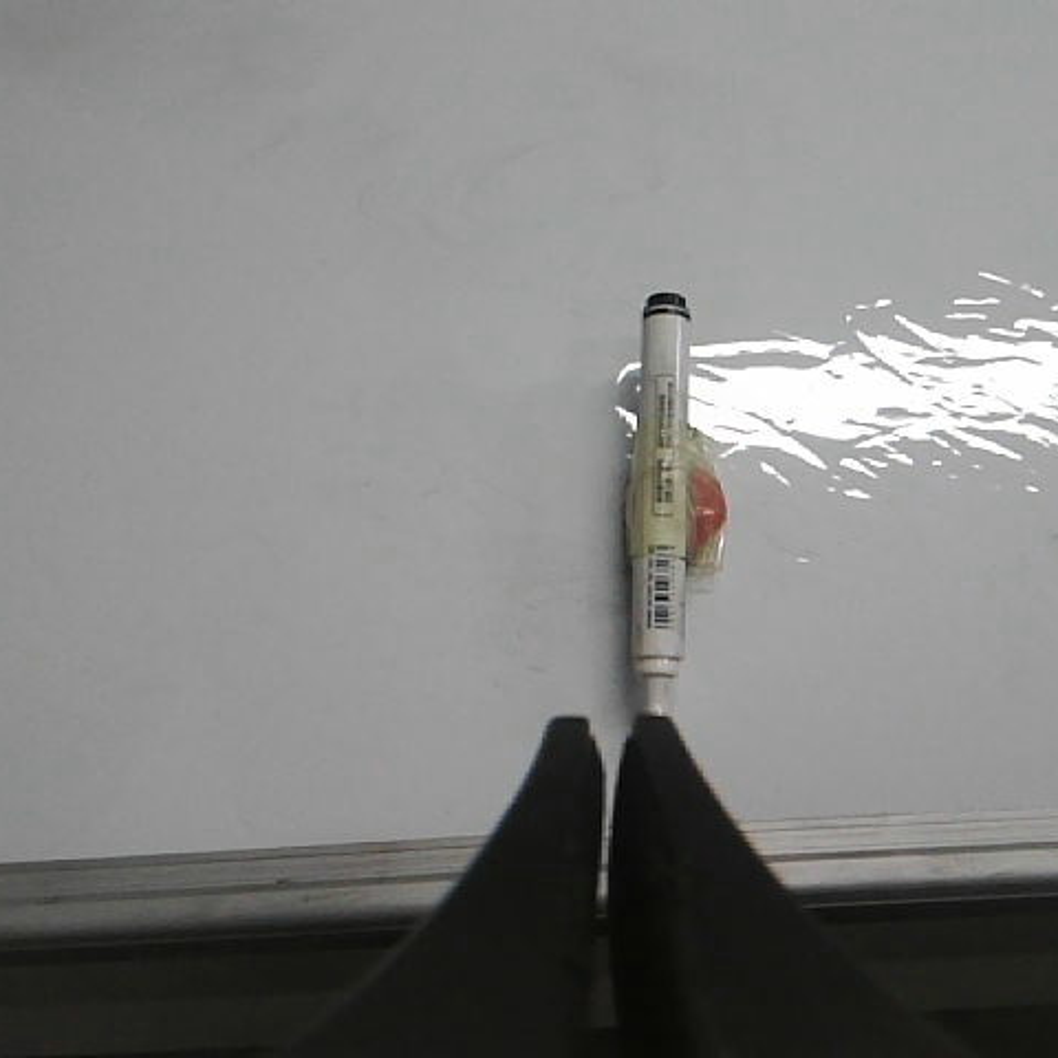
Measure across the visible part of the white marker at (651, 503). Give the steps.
True span ≈ 1.7 cm
Edges: (627, 503), (686, 503)
Span in pixels = 686 - 627 = 59 px
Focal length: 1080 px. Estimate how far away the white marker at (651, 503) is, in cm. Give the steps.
Distance from the camera = focal length × true span / span in pixels = 1080 × 1.7 / 59 = 31.1 cm
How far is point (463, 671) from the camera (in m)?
0.31
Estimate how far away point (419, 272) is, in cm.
36.5
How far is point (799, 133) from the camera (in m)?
0.39
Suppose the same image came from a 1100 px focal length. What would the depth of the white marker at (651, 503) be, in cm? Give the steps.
Distance from the camera = focal length × true span / span in pixels = 1100 × 1.7 / 59 = 31.7 cm
